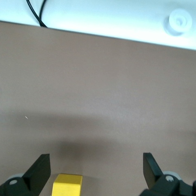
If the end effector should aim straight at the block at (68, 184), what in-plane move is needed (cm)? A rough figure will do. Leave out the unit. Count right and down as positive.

[-6, 11]

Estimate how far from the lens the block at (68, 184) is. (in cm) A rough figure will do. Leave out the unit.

28

